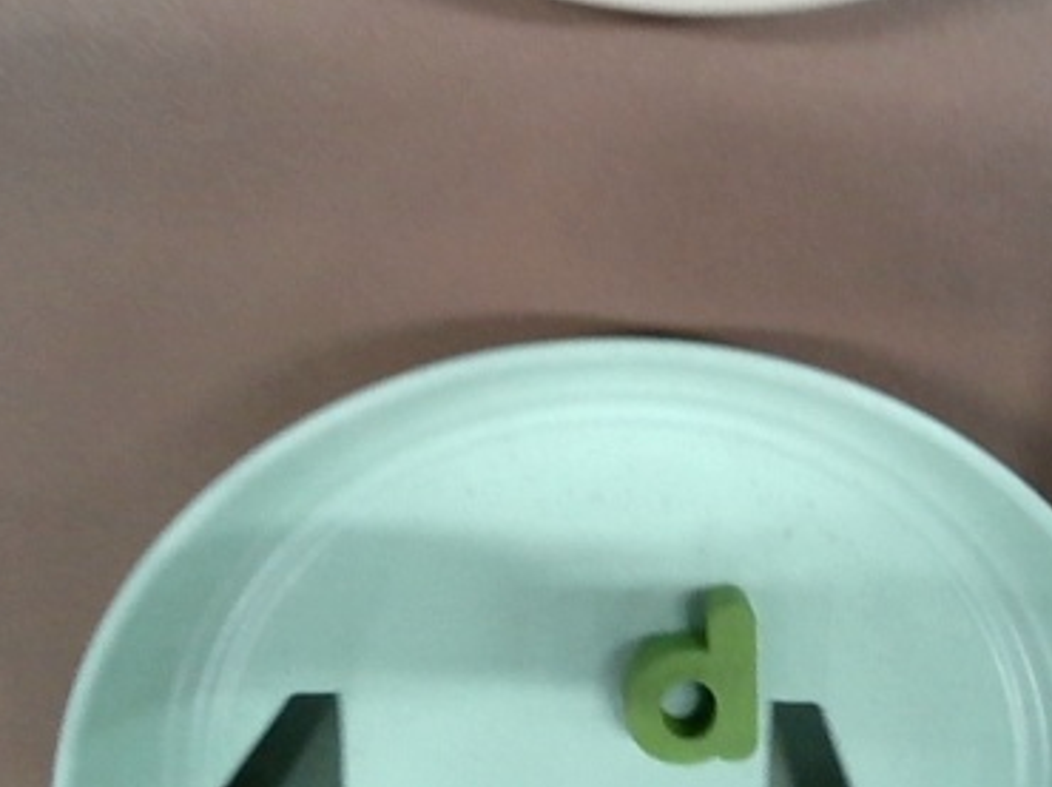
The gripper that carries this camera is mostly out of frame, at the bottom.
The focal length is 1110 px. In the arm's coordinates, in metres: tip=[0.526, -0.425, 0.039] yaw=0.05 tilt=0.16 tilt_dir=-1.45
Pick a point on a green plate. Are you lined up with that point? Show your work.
Green plate: at (453, 552)
Spot straight below the gripper: (564, 651)
Gap right in the picture ~ -0.019 m
Gap up in the picture ~ 0.021 m
Picture right, in the arm's axes = (cos(yaw), sin(yaw)) = (cos(0.05), sin(0.05)) = (0.999, 0.050)
Picture up, in the arm's axes = (-sin(yaw), cos(yaw)) = (-0.050, 0.999)
Move = gap right * picture right + gap up * picture up = -0.019 * (0.999, 0.050) + 0.021 * (-0.050, 0.999) = (-0.020, 0.020) m
New position = tip + move = (0.526, -0.425) + (-0.020, 0.020) = (0.506, -0.405) m
Distance to move = sqrt((-0.020)**2 + 0.020**2) = 0.028 m
Lined up (within 0.02 m)? 0.028 >= 0.02, so no
